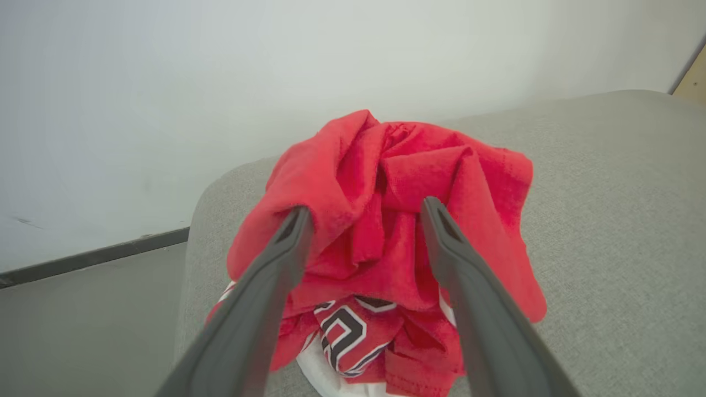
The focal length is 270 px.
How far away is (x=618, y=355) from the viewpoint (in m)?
0.20

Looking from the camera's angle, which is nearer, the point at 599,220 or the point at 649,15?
the point at 599,220

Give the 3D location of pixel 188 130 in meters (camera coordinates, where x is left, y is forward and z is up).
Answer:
(0.343, 0.554, 0.185)

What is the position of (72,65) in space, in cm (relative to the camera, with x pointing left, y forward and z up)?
(47.6, 42.7, 26.0)

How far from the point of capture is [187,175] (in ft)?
2.02

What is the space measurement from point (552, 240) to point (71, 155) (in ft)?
2.67

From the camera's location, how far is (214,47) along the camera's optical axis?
475 millimetres

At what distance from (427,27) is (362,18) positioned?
14.2 cm

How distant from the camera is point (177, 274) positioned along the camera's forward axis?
717 mm

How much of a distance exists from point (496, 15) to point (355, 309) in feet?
2.35

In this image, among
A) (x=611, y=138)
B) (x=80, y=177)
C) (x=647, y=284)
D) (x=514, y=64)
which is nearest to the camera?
(x=647, y=284)

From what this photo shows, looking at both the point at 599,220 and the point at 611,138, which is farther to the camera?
the point at 611,138

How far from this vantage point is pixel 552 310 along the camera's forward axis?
0.734 ft

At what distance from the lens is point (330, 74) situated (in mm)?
564

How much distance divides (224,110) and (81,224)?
1.451ft

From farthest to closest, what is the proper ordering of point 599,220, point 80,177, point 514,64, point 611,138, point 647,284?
point 514,64, point 80,177, point 611,138, point 599,220, point 647,284

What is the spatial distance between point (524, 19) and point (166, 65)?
747 millimetres

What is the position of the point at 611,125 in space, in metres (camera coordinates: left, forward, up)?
(-0.426, 0.434, 0.157)

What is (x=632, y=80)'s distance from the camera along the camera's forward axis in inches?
32.48

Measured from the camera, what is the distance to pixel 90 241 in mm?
642

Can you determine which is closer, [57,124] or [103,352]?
[57,124]

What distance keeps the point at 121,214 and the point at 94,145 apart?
177 millimetres

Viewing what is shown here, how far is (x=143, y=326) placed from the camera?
2.021ft
